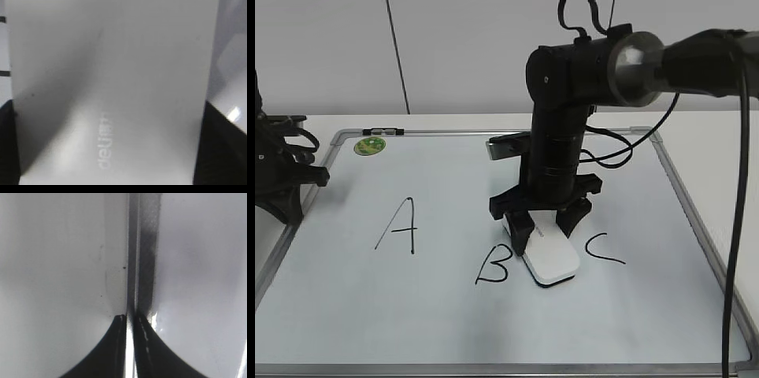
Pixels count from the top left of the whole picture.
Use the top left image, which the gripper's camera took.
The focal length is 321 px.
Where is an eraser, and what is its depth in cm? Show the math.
Location: (111, 58)
Edges: (11, 71), (209, 71)
Size in the image = 209 - 11 = 198 px
True size ≈ 6.3 cm
Distance = focal length * true size / size in the image = 321 * 6.3 / 198 = 10.2 cm
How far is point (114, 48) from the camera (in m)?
0.101
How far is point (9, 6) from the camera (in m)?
0.099
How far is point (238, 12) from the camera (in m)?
0.125
